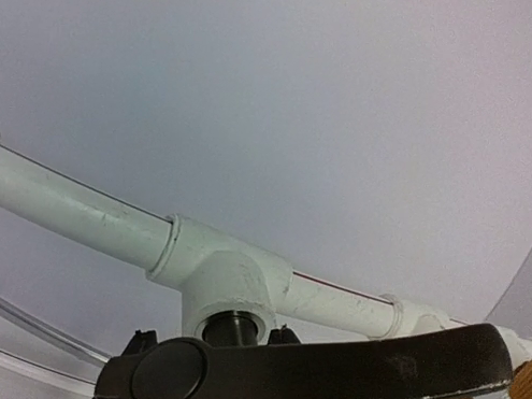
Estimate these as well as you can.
If a card slides sideways across the lens and the black tap @ (305, 371) is still visible after the tee @ (225, 280) is hidden, which side did the card come from, right or left?
1) right 2) left
Answer: 2
Which direction should the tee @ (225, 280) be pushed, toward the camera or away from the camera, so it ends up the same distance from the lens as the black tap @ (305, 371)?
1) toward the camera 2) away from the camera
Answer: 1
Suppose a robot labels objects in order along a horizontal pass, and the tee @ (225, 280) gets an earlier label than the black tap @ (305, 371). Did it start at the left or right?
1) right 2) left
Answer: 2
